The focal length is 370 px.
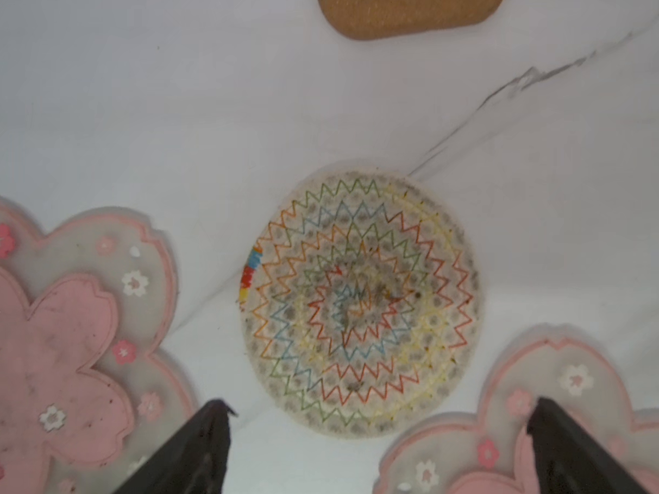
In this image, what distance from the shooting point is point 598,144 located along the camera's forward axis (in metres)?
0.149

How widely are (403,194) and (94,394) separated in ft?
0.506

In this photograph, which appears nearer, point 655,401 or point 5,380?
point 655,401

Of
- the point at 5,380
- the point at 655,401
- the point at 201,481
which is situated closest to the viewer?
the point at 201,481

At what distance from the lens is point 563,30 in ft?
0.490

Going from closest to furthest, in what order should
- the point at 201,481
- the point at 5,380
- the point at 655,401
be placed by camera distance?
1. the point at 201,481
2. the point at 655,401
3. the point at 5,380

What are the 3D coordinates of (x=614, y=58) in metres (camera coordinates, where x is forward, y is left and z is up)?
(0.147, -0.132, 0.082)

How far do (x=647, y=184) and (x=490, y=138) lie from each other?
0.074m

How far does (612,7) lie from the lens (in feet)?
0.479

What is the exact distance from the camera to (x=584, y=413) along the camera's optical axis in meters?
0.151

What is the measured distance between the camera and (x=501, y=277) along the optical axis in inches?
6.13

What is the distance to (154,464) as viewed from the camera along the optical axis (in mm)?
80

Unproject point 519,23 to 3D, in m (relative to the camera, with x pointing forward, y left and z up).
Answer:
(0.152, -0.088, 0.098)

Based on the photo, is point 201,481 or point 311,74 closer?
point 201,481

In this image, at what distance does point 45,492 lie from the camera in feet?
0.585

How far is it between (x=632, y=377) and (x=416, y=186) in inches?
4.84

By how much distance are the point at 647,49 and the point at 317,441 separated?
0.736ft

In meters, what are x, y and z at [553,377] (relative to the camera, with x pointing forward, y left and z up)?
(0.153, -0.098, -0.053)

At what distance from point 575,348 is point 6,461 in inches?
9.69

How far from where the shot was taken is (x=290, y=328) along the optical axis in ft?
0.543

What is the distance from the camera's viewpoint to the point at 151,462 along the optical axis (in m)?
0.081

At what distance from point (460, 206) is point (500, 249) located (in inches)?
0.99

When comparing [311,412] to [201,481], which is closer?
[201,481]
